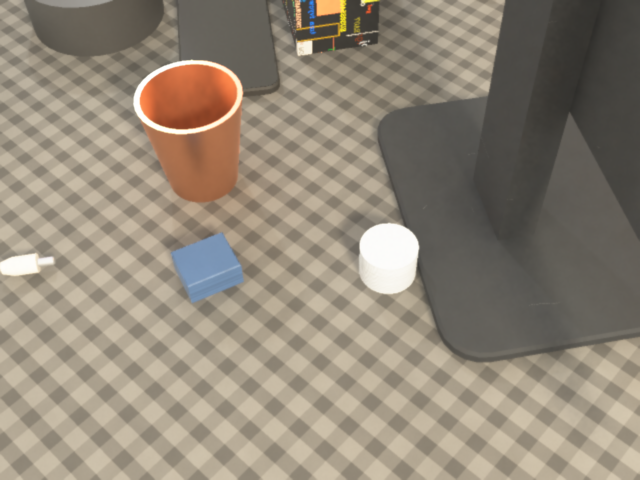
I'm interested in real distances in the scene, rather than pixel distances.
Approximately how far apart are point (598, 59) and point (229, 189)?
269mm

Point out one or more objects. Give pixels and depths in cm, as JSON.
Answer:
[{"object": "cap", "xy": [388, 258], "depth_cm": 51.3}, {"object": "cup", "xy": [189, 106], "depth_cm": 57.7}]

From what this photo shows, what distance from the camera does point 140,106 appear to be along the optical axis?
534 mm

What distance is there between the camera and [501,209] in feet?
1.713

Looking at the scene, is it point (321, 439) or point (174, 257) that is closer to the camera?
point (321, 439)

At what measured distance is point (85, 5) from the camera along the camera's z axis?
64.6 cm

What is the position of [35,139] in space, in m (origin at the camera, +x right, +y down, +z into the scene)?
(-0.214, -0.076, 0.623)

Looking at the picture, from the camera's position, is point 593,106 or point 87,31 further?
point 87,31

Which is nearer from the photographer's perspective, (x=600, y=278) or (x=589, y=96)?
(x=589, y=96)

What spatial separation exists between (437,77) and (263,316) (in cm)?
25.9

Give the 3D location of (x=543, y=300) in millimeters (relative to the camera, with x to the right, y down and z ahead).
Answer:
(138, 37, 510)

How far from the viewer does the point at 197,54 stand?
0.668 metres

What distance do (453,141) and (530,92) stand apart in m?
0.155

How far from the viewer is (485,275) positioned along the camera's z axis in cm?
52.3

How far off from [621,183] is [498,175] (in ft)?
0.370

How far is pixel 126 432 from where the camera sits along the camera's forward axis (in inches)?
18.58

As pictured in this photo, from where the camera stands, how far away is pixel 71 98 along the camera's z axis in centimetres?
65.1

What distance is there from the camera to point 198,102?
57.6 centimetres
